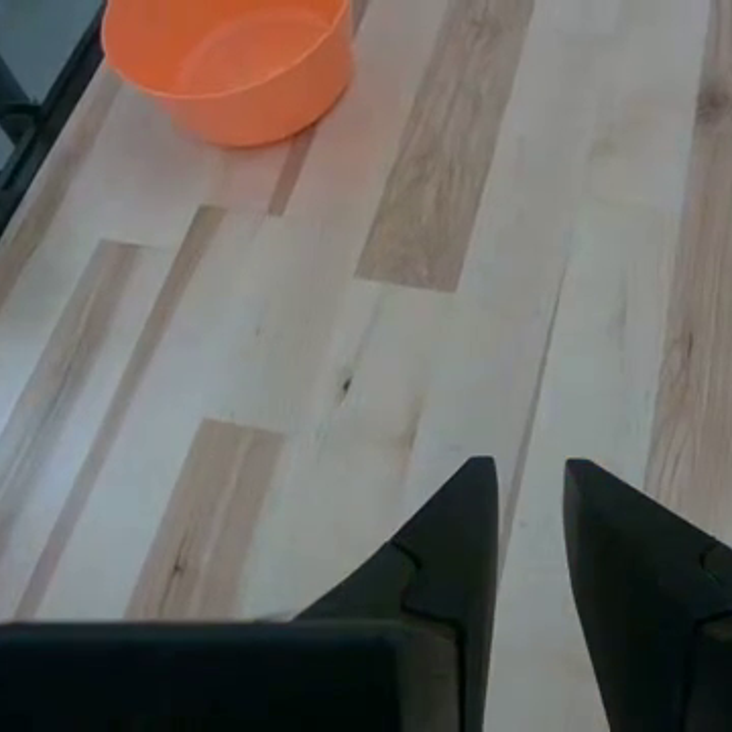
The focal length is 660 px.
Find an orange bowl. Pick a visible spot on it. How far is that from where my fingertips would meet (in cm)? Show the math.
Where the fingertips would meet: at (526, 484), depth: about 10.9 cm
Orange bowl: at (240, 62), depth: about 34.8 cm
Forward = object depth - fingertip depth = 34.8 - 10.9 = 23.9 cm
Right of the fingertips: about -12.9 cm
Down from the fingertips: about -18.4 cm
Total distance = sqrt(forward^2 + right^2 + down^2) = sqrt(23.9^2 + (-12.9)^2 + (-18.4)^2) = 32.8 cm
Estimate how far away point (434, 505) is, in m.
0.09
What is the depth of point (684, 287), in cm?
26.8
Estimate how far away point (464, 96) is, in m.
0.32
